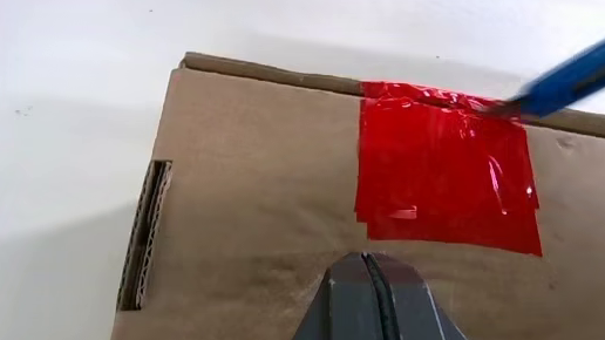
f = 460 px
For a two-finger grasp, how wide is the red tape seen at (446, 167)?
4.8 cm
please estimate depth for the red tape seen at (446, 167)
12.2 cm
